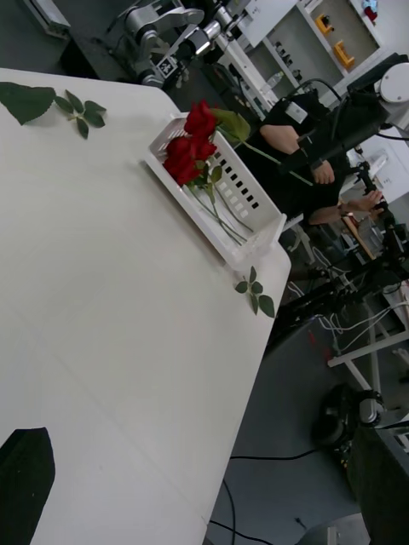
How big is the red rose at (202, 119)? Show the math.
Physical size: about 7.1 cm
Edge pixels: (194, 136), (208, 107)
Size in the image = sqrt((208 - 194)^2 + (136 - 107)^2) = 32 px
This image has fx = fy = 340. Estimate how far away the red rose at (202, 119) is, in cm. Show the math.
Distance from the camera = focal length * physical size / size in the image = 340 * 7.1 / 32 = 75.4 cm
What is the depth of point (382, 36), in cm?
455.2
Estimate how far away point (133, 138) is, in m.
0.783
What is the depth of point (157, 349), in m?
0.510
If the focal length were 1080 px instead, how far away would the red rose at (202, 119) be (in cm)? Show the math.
Distance from the camera = focal length * physical size / size in the image = 1080 * 7.1 / 32 = 239.6 cm
